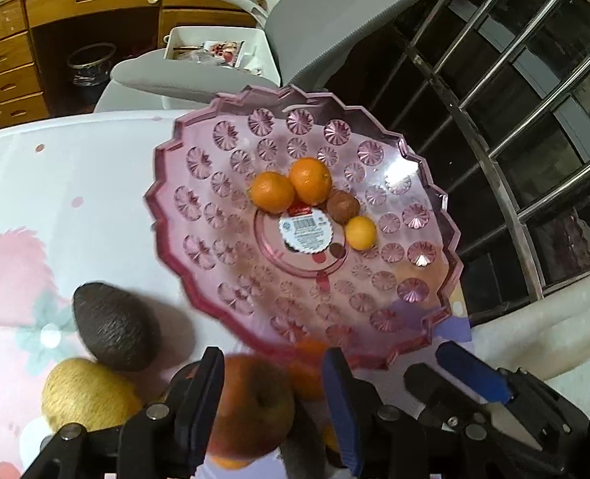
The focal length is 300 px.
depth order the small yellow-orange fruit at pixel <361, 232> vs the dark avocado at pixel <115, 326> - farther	small yellow-orange fruit
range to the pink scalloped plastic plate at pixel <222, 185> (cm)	26.2
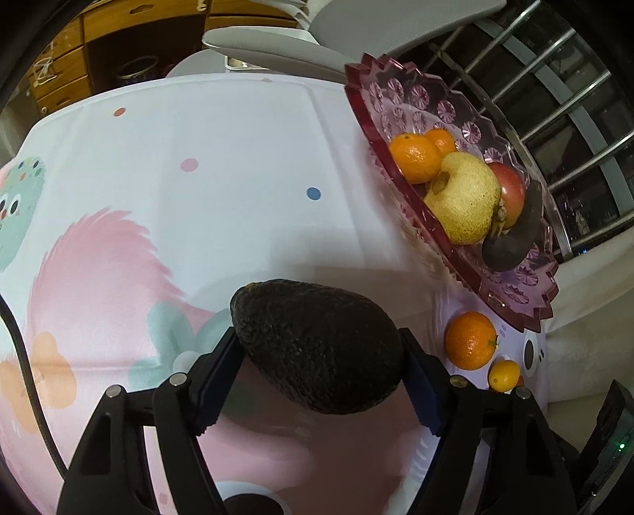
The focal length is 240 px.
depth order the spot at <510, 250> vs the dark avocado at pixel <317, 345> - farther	spot at <510, 250>
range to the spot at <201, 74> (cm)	16.9
